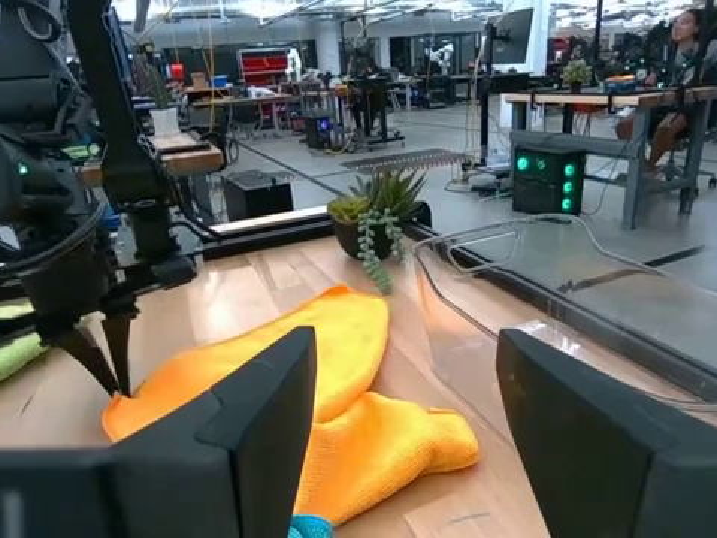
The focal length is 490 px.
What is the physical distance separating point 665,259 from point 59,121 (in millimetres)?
3218

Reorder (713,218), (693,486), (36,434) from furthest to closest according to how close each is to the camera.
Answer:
(713,218) → (36,434) → (693,486)

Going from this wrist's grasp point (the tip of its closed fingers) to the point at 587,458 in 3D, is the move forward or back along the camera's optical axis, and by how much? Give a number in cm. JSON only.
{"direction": "back", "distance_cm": 3.7}

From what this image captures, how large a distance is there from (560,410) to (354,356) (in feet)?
1.142

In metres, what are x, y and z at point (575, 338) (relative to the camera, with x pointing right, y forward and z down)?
(0.200, 0.443, 0.064)

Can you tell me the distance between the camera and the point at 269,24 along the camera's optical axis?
16.696 feet

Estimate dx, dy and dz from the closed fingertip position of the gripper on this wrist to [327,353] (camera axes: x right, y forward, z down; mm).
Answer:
(-40, 323, 56)

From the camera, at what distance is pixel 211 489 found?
0.052m

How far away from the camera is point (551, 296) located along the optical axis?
0.490 meters

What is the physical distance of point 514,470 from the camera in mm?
309

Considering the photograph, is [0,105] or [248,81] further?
[248,81]

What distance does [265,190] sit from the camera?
8.321ft

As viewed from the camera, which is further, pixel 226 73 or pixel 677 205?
pixel 226 73

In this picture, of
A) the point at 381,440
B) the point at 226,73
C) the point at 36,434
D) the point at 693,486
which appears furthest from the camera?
the point at 226,73

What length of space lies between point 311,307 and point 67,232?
25.2cm

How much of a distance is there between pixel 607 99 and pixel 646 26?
95.3 cm

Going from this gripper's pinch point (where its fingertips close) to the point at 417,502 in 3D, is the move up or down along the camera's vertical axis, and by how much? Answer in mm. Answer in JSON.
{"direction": "down", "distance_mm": 123}

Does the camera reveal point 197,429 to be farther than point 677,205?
No

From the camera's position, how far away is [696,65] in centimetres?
335.8

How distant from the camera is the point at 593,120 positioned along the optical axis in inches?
146.68

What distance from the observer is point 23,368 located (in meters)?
0.481

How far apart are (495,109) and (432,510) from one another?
16.899ft

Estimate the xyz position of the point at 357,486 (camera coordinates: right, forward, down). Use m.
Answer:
(0.000, 0.296, 0.133)

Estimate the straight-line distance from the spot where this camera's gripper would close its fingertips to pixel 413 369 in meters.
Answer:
0.325

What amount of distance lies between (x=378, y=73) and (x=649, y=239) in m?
3.336

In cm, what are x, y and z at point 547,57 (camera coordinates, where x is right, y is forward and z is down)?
(153.4, 389.8, -171.4)

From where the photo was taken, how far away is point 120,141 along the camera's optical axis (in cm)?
42.8
